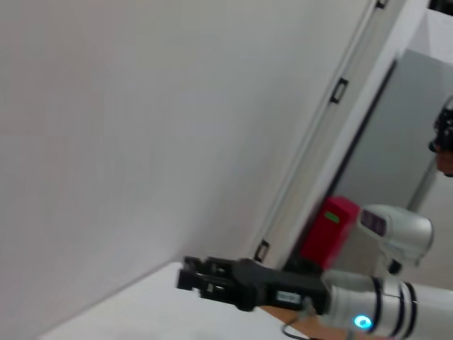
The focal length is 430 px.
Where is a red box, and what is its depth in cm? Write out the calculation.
Position in the image: (330, 226)
Endpoints: (312, 262), (346, 199)
Size in pixels = sqrt((346 - 312)**2 + (262 - 199)**2) = 72 px
Real size ~ 44.9 cm
Distance = focal length * real size / size in pixels = 430 * 44.9 / 72 = 268.2 cm
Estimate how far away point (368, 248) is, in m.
2.71
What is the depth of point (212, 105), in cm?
62.1
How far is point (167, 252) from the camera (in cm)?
73.8
